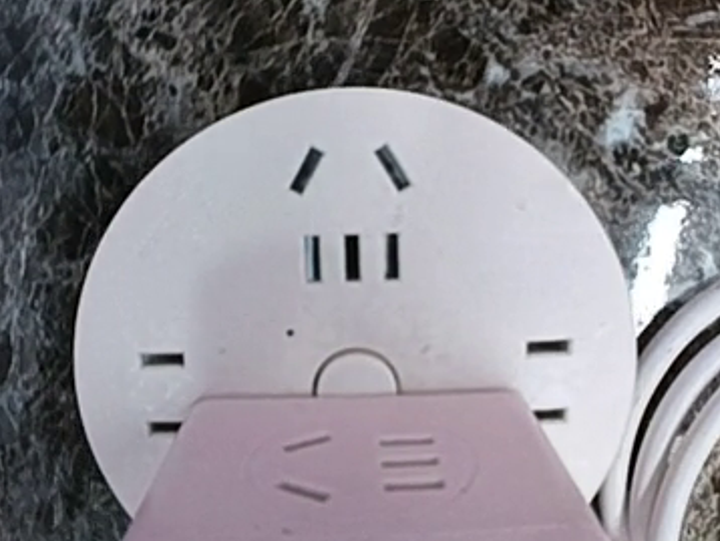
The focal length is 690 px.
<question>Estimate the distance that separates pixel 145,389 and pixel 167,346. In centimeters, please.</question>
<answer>0.9 cm</answer>
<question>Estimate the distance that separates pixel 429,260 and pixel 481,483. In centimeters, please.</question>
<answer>4.1 cm</answer>
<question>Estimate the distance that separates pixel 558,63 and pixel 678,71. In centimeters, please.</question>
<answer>3.0 cm</answer>
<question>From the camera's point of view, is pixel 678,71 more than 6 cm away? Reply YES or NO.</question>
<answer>YES</answer>
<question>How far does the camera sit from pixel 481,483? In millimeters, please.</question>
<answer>84 mm</answer>
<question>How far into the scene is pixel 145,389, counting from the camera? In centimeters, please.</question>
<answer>11.5 cm</answer>
